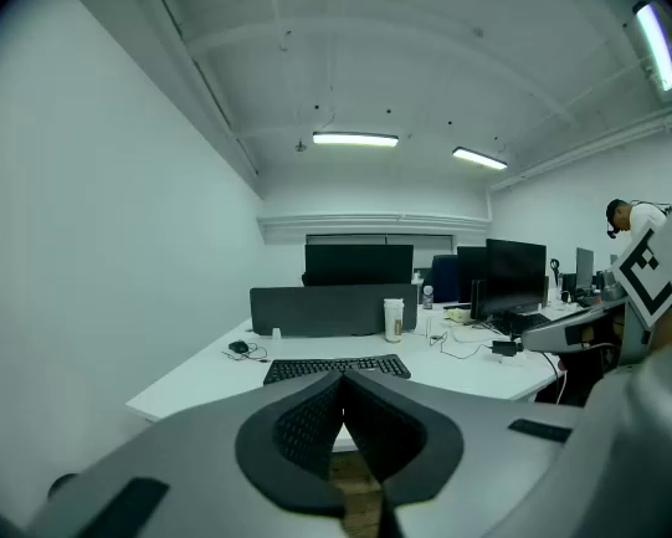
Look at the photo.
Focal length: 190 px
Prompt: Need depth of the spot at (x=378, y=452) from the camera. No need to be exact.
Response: about 3 in

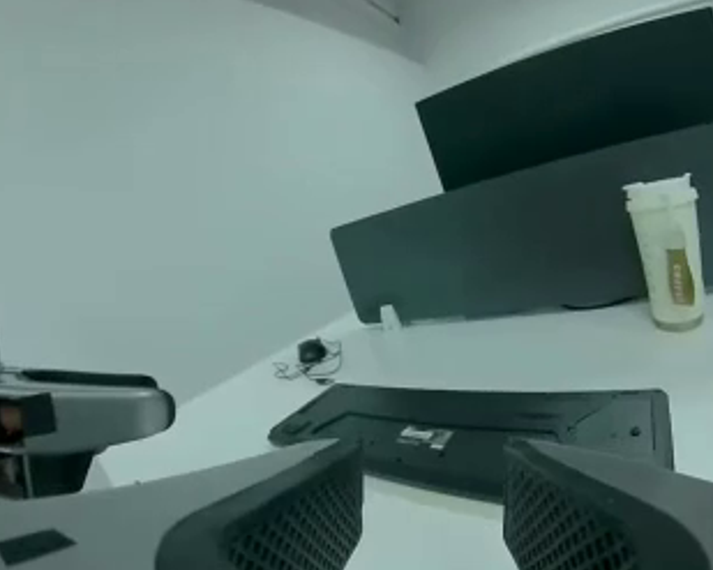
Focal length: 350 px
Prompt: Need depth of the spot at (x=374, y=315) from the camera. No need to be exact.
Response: about 32 in

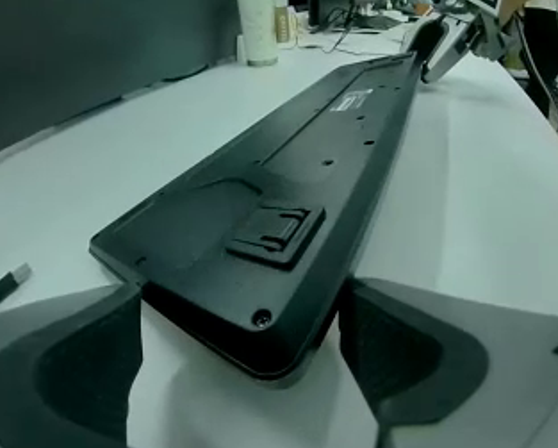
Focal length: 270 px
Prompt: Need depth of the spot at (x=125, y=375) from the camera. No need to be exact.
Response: about 4 in

